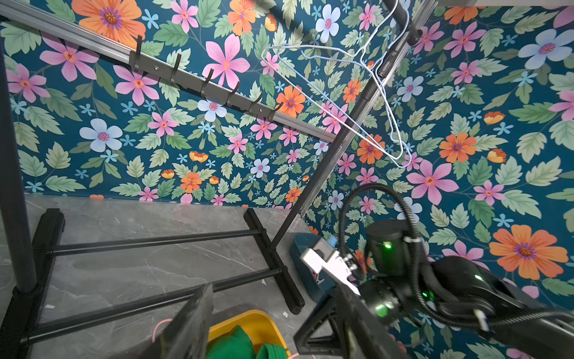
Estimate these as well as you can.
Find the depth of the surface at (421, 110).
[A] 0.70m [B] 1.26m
[A]
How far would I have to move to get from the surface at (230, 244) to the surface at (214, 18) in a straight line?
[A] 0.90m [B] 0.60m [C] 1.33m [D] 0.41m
[B]
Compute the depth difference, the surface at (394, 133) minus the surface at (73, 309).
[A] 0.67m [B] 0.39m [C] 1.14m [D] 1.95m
[B]
